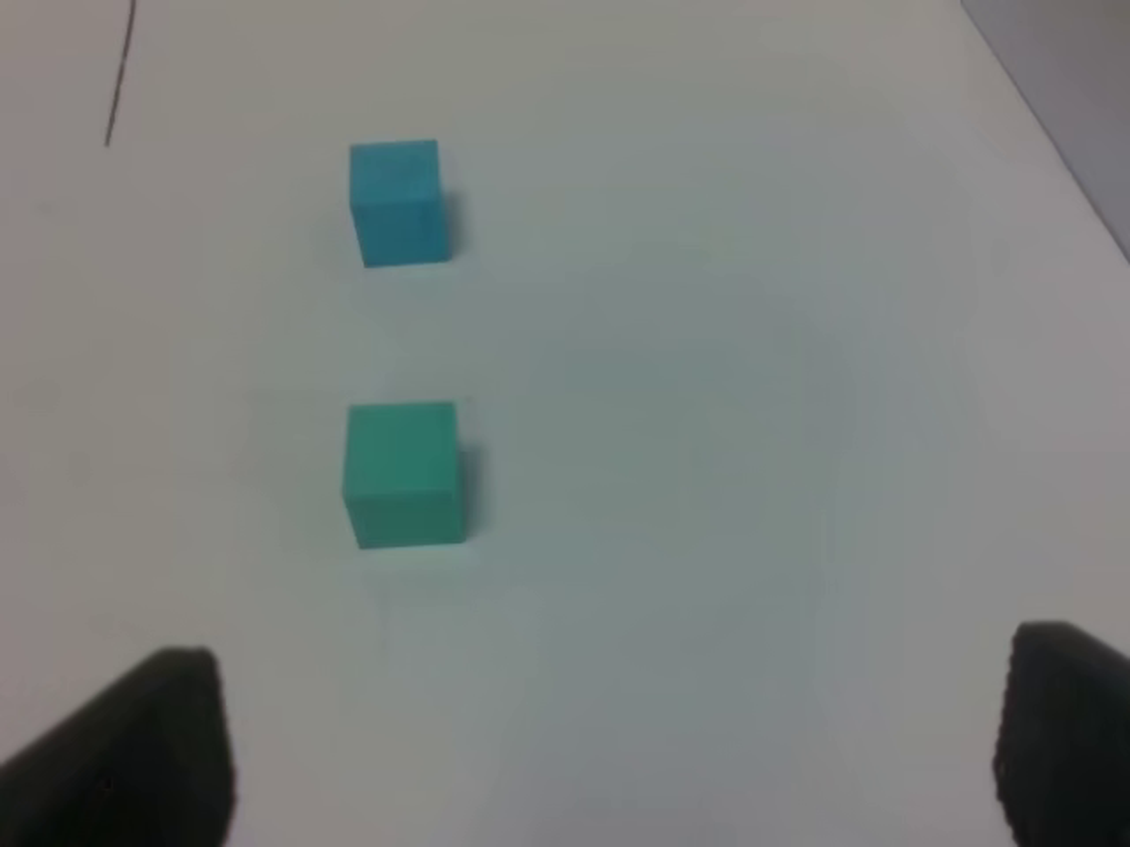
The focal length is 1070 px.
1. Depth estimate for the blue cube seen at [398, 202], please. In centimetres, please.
47.3 cm.
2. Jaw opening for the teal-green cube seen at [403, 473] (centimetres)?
4.2 cm.
